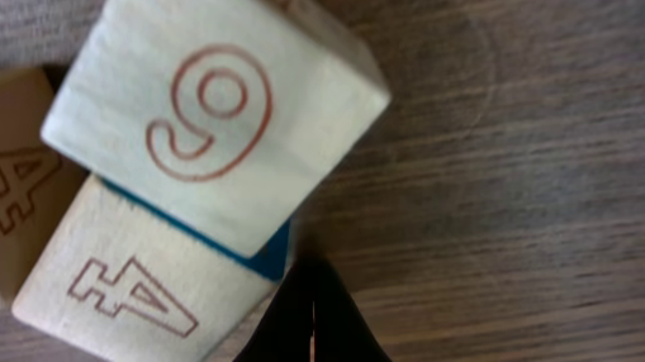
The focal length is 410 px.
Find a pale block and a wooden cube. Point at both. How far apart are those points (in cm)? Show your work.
Pale block: at (133, 293), depth ≈ 6.0 cm
Wooden cube: at (223, 94), depth ≈ 4.7 cm
Difference across the image ≈ 3.2 cm
Depth difference = 6.0 - 4.7 = 1.3 cm
Straight-line distance = sqrt(difference across the image^2 + depth difference^2) = sqrt(3.2^2 + 1.3^2) = 3.5 cm
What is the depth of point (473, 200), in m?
0.085
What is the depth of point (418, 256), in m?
0.091
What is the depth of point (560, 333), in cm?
10.1
